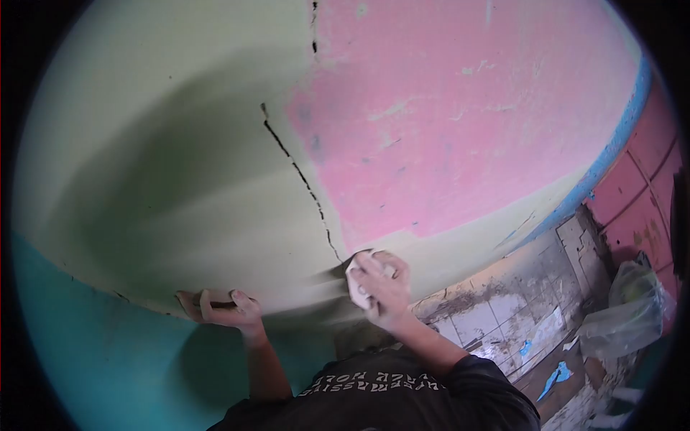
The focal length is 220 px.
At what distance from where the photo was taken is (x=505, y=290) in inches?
48.86

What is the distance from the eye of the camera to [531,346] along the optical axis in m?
0.997

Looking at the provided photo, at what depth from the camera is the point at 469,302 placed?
4.254 ft

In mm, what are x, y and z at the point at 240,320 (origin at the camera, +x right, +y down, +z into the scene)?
(-179, 158, 306)

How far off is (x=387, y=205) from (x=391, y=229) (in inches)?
2.47

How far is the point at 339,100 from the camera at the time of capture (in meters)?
0.114

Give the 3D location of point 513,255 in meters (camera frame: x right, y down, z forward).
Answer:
(1.268, 0.244, 1.366)

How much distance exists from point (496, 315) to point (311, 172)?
161.5 cm

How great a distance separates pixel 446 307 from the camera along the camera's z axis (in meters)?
1.325

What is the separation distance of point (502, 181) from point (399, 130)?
0.769 feet

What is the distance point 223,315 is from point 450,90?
39.3cm

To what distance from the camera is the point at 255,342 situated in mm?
367

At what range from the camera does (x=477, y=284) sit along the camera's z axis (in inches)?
52.16

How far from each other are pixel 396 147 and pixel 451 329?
1479 millimetres

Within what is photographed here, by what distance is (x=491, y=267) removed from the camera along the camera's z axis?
1.359 m

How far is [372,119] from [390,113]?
14mm

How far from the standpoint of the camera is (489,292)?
127.7 cm

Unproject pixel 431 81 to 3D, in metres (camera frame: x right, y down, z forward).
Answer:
(0.054, -0.094, 0.118)
